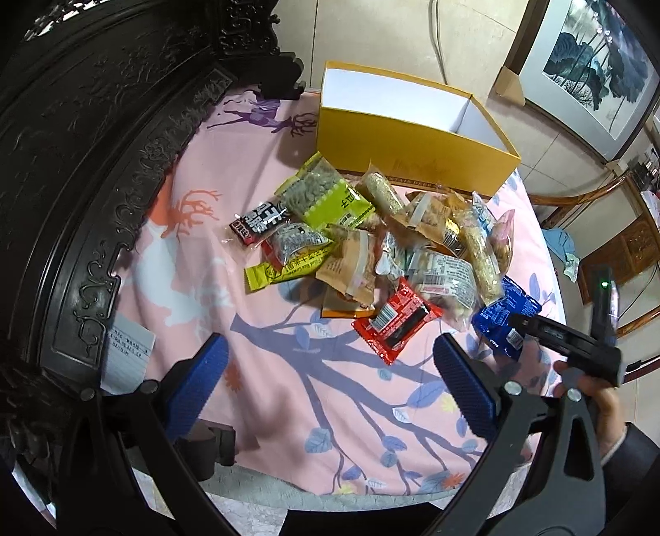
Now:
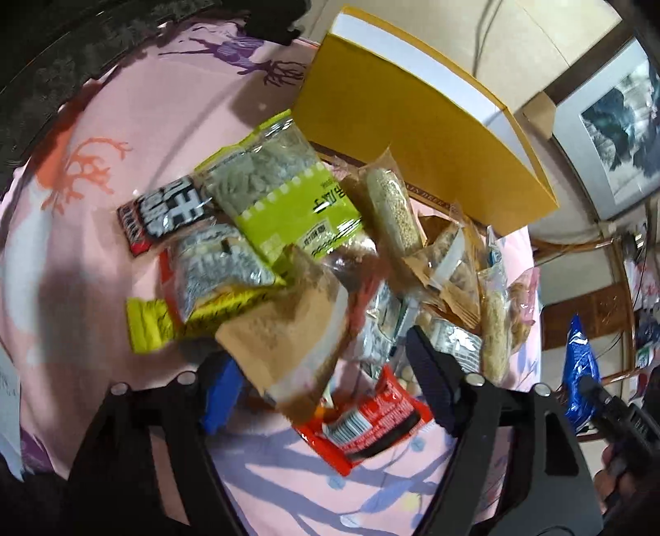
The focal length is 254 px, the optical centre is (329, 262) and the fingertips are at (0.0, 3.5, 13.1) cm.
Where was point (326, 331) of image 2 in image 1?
[360, 255]
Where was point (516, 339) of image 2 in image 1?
[501, 260]
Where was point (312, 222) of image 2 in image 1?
[342, 212]
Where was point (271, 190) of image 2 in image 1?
[317, 199]
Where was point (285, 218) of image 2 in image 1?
[327, 213]
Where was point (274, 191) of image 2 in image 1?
[319, 199]
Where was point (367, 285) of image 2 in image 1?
[378, 237]
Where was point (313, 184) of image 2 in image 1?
[339, 192]
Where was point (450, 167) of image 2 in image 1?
[428, 160]
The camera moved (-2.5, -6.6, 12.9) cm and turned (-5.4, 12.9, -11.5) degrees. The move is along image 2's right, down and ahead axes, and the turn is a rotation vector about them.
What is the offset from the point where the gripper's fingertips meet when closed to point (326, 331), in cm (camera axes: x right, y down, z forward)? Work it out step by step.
Same point in image 1: (360, 255)
Lens distortion: small
Corrected for the turn = (360, 255) rotated by (5.4, -12.9, 11.5) degrees = (306, 232)
Disparity in y = 232 - 331 = -99 px
Pixels from centre = 232 - 262 = -30 px
Depth = (focal length × move down - pixels from centre × move ahead) / disparity = (254 × (-6.6) - (-30) × 12.9) / (-99) = (-1676.4 - (-387)) / (-99) = -1289.4 / (-99) = 13.0 cm
Right of the camera = (x - centre x) × depth / focal length = (326 - 329) × 13.0 / 254 = -0.2 cm
Down from the camera = (y - centre y) × depth / focal length = (331 - 262) × 13.0 / 254 = 3.5 cm
From the fingertips = (right, down, depth) - fingertips = (-0.2, 3.5, 13.0) - (0.0, 3.5, 13.1) = (-0.2, 0.0, -0.1) cm
Between the fingers? yes
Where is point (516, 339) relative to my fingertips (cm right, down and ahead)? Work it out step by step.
Same point in image 1: (501, 260)
Lens distortion: too large to triangulate
Depth by eye ≈ 18.3 cm
Right of the camera ≈ 17.6 cm
Down from the camera ≈ 7.3 cm
From the fingertips = (right, down, depth) - fingertips = (17.6, 7.3, 18.3) - (0.0, 3.5, 13.1) = (17.6, 3.8, 5.2) cm
Between the fingers? no
